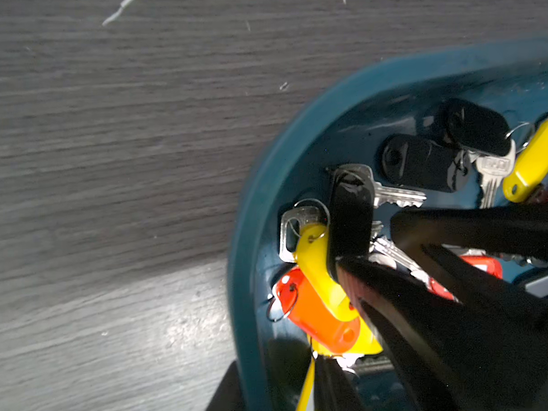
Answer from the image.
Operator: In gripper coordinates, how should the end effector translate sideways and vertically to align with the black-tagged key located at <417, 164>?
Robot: Go 6.0 cm right and 4.6 cm up.
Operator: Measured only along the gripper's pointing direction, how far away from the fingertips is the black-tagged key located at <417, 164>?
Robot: Around 6.1 cm to go.
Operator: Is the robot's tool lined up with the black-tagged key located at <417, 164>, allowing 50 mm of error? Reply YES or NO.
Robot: NO
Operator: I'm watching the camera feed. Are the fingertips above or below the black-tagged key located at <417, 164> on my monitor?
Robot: In the camera image, the fingertips are below the black-tagged key located at <417, 164>.
